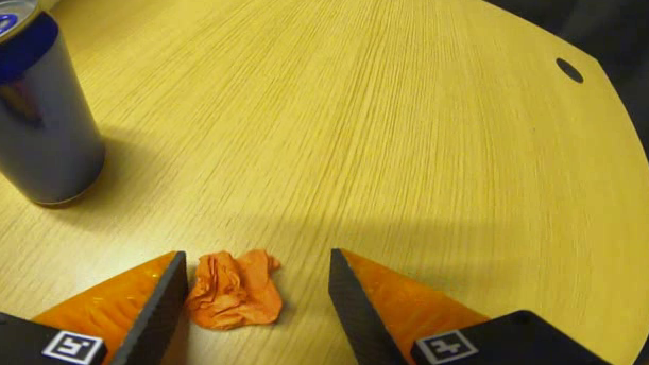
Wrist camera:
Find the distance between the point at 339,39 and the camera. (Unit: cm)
30.9 centimetres
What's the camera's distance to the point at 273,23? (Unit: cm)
30.0 centimetres
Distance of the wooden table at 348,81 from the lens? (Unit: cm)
27.1 centimetres
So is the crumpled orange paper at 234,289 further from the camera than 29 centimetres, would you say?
no
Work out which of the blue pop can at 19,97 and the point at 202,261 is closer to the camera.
the blue pop can at 19,97
